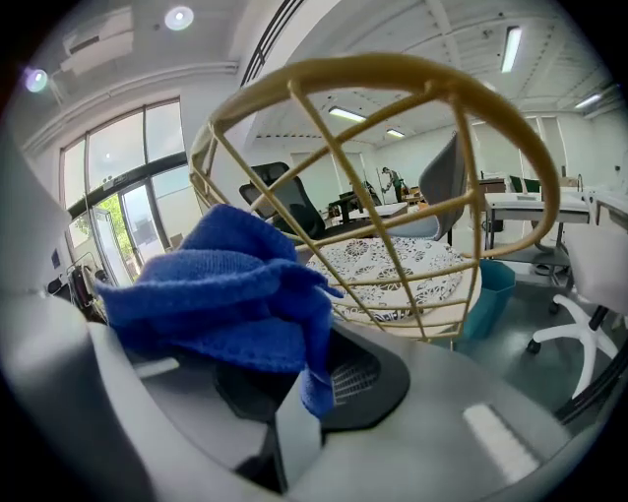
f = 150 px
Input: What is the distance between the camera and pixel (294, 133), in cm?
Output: Roughly 311.0 centimetres.
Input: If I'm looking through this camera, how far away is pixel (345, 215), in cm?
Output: Roughly 102.0 centimetres.
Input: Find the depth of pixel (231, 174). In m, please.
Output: Roughly 2.685 metres.
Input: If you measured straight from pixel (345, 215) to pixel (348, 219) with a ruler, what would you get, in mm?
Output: Roughly 41 millimetres.
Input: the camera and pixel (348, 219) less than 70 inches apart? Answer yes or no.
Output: Yes.
